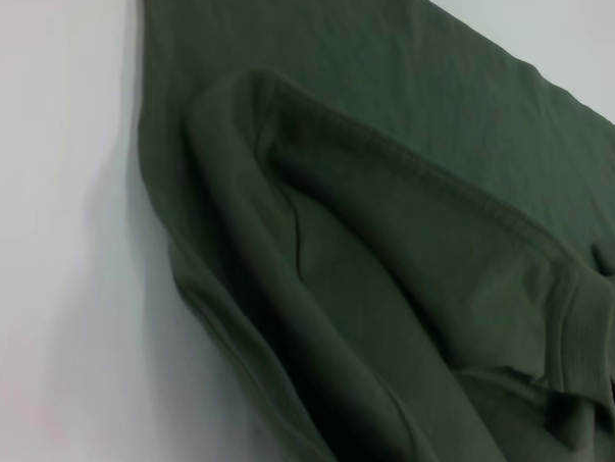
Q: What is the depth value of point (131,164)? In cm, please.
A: 25 cm
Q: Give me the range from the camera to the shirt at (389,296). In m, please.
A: 0.29 m
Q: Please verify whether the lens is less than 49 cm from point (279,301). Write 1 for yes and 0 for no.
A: 1
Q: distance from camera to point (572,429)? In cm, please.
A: 33 cm
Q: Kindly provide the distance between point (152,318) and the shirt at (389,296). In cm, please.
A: 12 cm
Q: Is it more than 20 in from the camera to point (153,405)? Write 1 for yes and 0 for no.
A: 0
